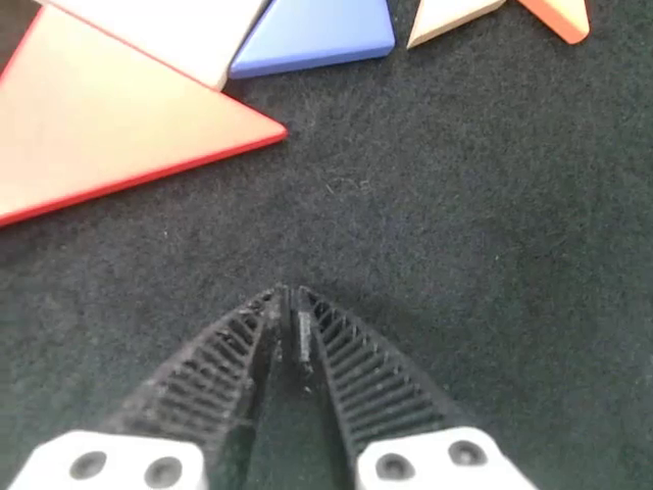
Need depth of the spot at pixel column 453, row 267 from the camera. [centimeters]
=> 14.0cm.
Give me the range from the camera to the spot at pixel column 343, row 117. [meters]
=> 0.137m.
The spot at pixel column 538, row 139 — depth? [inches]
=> 5.8in.
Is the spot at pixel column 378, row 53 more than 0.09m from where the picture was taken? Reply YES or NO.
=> YES.
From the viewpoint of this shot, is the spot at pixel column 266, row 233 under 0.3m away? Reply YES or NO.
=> YES.
